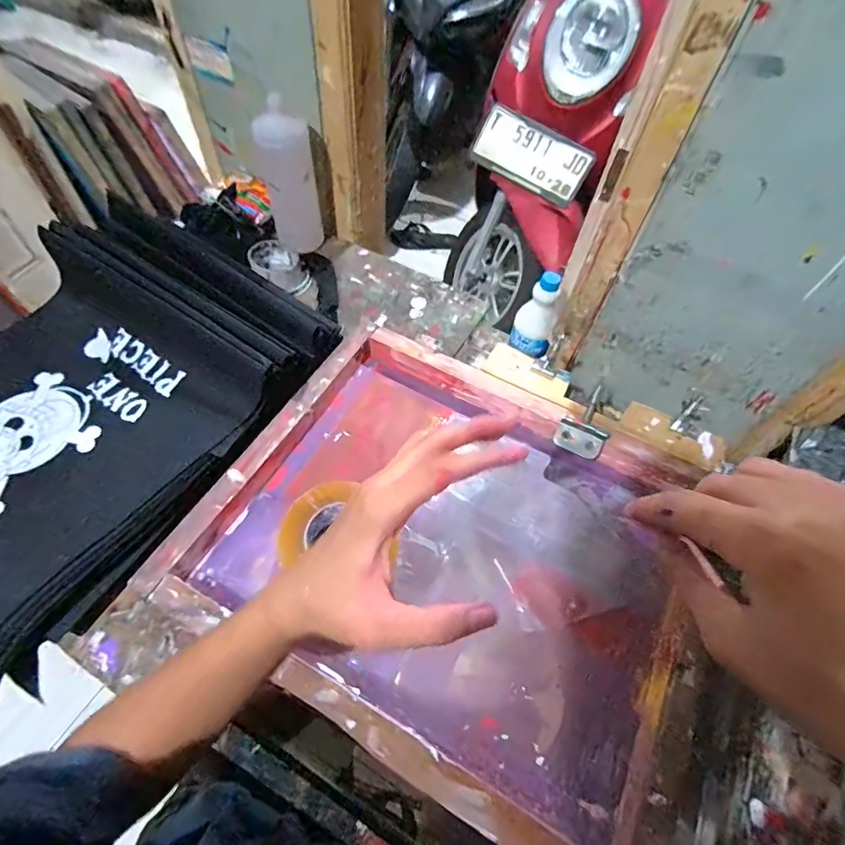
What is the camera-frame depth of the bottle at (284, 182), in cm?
77.7
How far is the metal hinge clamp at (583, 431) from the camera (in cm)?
62.5
